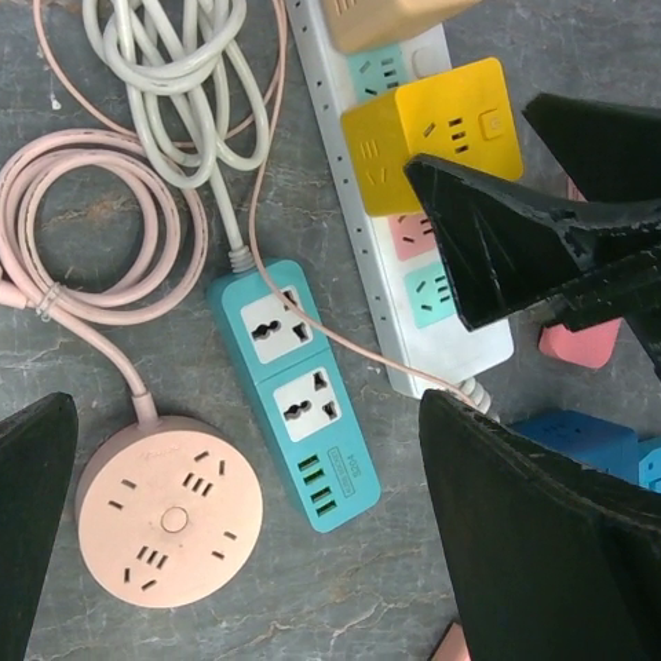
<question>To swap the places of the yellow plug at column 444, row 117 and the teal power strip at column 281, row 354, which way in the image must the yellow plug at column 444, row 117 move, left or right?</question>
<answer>Left.</answer>
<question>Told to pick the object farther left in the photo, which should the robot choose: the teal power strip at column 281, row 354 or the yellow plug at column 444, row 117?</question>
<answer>The teal power strip.</answer>
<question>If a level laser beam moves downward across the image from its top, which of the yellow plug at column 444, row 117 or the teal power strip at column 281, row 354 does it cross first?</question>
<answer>The yellow plug.</answer>
